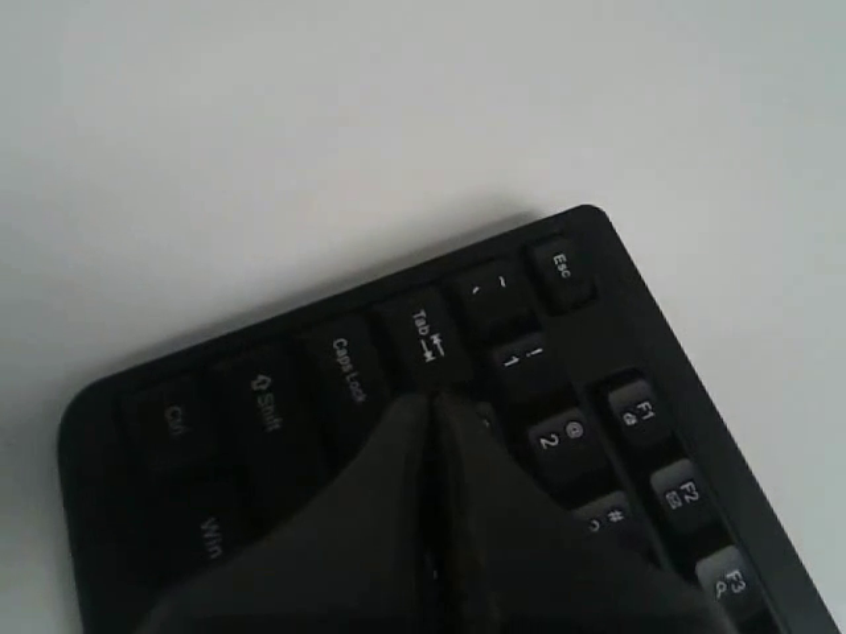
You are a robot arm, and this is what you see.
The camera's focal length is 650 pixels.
Q1. What is the remaining forward travel for the fingers to reach the keyboard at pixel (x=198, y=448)? (in mm)
A1. around 17 millimetres

Q2. Is the keyboard on the gripper's right or left side?
A2. left

